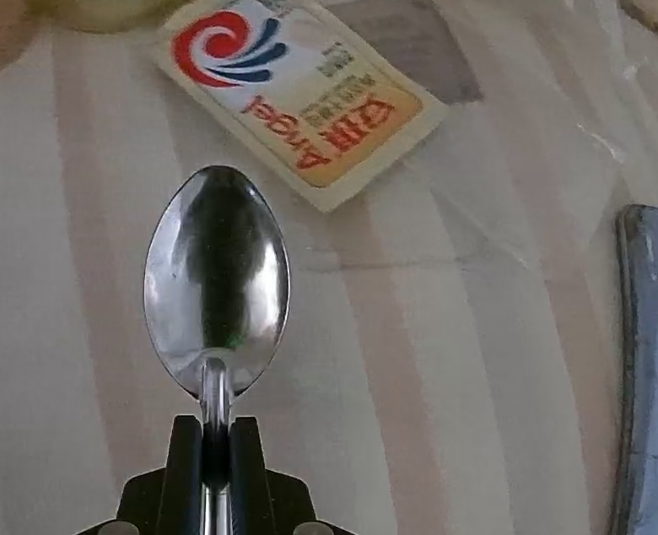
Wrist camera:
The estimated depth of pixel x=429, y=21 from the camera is seven inches.
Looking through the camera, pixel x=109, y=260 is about six inches away.
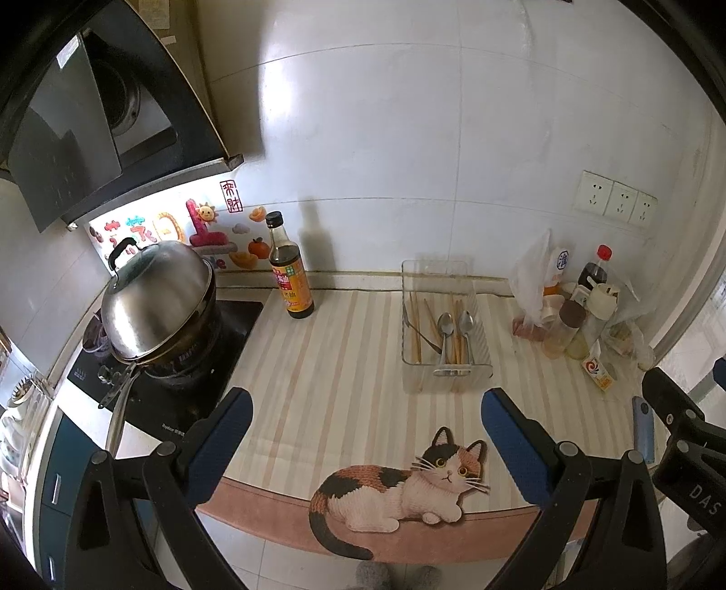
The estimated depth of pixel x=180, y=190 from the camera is twenty inches.
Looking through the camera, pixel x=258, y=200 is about twenty-one inches away.
